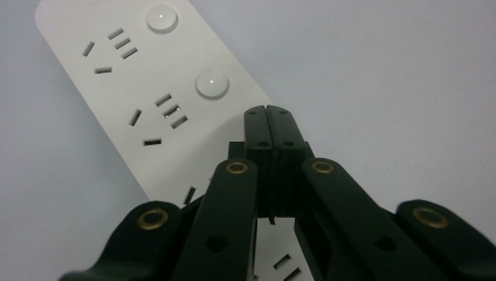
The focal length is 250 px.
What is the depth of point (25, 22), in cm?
15.9
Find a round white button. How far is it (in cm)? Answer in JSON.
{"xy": [160, 15], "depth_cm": 12.6}
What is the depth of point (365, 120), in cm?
14.7
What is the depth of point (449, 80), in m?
0.15
